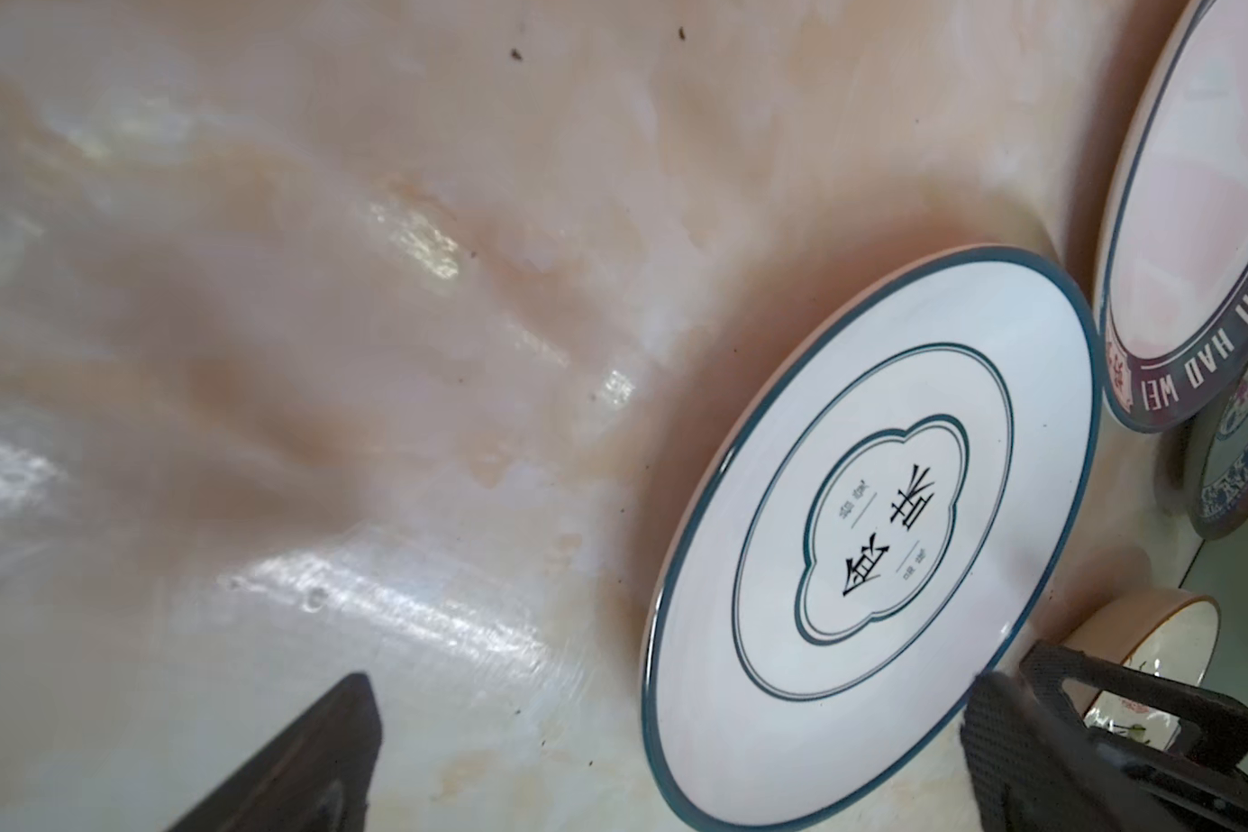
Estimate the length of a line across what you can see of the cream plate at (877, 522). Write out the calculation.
Actual size ≈ 17.3 cm
Opposite edges: (688, 822), (1048, 262)
Size in the image = √((1048 - 688)² + (822 - 262)²) = 666 px
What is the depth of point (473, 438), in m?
0.119
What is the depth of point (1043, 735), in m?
0.077
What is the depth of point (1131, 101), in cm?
19.4
